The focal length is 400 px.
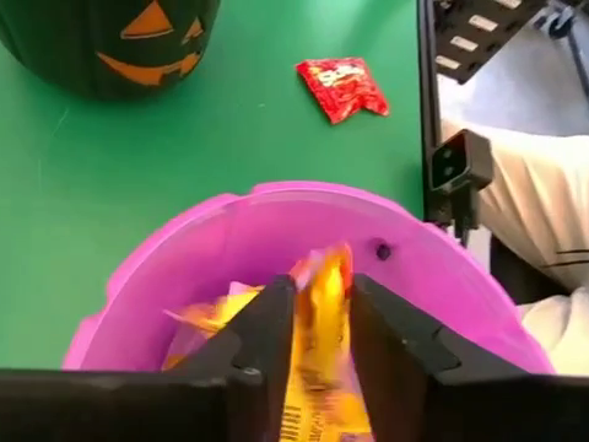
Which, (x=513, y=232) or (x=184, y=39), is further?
(x=513, y=232)

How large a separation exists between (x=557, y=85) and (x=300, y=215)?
2.592m

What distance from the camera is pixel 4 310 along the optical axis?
8.27 inches

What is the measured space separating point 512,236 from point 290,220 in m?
0.668

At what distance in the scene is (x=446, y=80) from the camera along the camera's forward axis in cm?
76.3

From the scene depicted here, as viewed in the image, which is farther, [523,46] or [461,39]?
[523,46]

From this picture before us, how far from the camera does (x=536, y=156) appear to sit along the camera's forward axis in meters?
0.675

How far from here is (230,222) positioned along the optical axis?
0.485 feet

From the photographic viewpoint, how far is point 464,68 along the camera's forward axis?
2.407 ft

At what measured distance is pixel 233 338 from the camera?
0.069 m

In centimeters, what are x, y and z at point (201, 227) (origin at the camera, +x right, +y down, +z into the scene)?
(-3.3, 0.2, 14.0)

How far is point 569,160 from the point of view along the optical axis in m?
0.672

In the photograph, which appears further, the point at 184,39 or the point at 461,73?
the point at 461,73

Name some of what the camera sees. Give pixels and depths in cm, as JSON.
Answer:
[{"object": "yellow candy", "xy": [318, 322], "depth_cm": 10.4}]

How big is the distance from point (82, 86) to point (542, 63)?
2622 mm

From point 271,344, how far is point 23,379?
0.039 meters

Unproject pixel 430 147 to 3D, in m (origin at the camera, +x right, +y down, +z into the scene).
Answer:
(0.129, -0.070, 0.390)

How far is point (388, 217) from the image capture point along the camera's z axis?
0.164m
